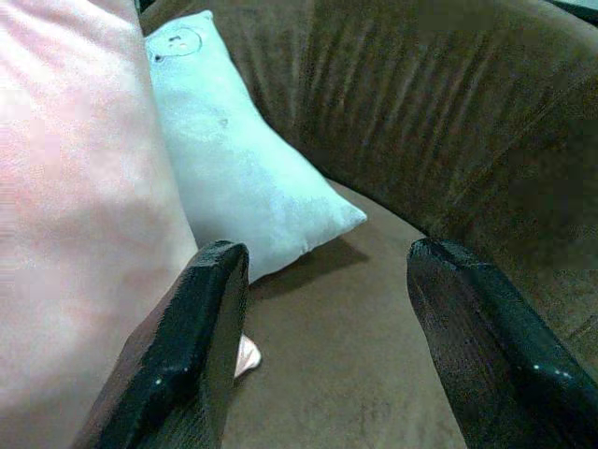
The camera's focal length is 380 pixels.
Looking through the camera, the surface at (383, 60) is about 63.3 cm away.
From the camera's viewpoint, the farther of the surface at (17, 30) and the surface at (453, 123) is the surface at (453, 123).
With the surface at (40, 41) set to zero depth, the surface at (507, 218) sits at 36.1 cm.
The segment joining the surface at (403, 16) and the surface at (507, 218) has a length of 36.1 cm.
